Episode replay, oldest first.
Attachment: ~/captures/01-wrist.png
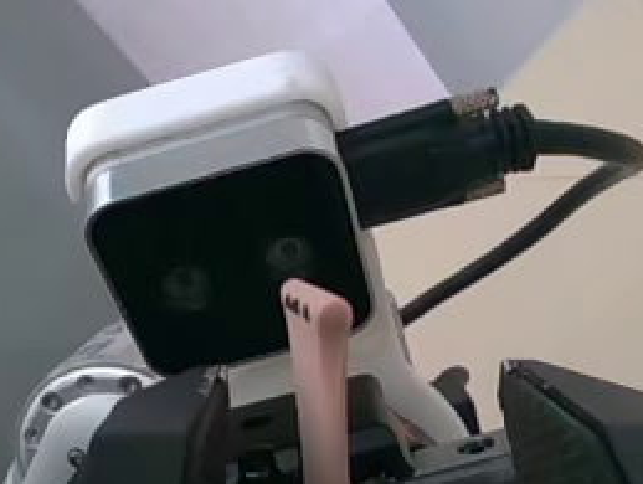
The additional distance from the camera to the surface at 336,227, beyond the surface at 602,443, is 8 cm.
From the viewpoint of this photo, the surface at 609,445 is 7 cm away.
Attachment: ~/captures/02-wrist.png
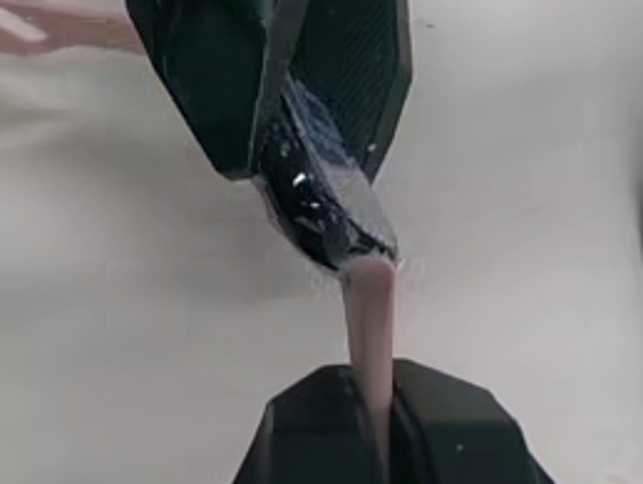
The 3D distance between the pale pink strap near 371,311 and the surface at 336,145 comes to 6 cm.
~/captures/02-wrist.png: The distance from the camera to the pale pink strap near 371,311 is 9 cm.
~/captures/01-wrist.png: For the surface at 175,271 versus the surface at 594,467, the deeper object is the surface at 175,271.
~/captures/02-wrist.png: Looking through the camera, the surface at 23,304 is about 19 cm away.
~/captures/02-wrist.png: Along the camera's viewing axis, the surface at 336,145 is 14 cm out.
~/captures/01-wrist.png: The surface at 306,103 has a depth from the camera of 16 cm.
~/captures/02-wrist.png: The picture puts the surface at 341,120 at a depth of 17 cm.
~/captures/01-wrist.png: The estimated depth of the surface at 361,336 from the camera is 17 cm.
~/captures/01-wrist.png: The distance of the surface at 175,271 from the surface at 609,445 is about 9 cm.
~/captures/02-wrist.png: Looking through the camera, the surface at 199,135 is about 13 cm away.
